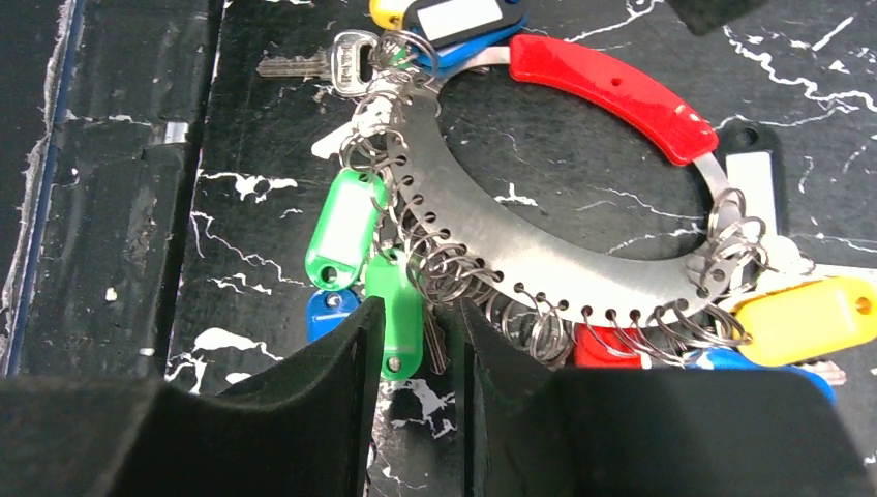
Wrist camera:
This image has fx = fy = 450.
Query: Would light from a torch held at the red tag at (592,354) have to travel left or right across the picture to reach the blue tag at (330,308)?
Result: left
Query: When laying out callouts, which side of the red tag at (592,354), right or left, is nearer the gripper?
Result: left
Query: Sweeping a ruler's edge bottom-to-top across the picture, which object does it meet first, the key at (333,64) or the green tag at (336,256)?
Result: the green tag
